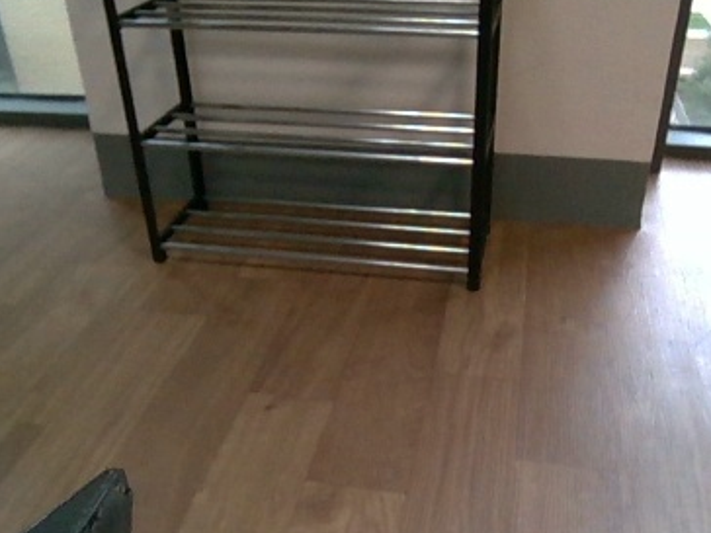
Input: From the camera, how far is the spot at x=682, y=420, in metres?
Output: around 0.877 m
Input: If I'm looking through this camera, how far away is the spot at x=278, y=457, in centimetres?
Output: around 84.3 cm
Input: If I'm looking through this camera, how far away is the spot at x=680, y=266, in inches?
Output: around 48.7 in
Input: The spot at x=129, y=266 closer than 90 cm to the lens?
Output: nope
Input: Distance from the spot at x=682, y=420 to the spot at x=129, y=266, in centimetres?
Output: around 84.2 cm
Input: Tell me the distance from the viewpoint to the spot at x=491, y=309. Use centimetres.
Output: around 112.2 cm
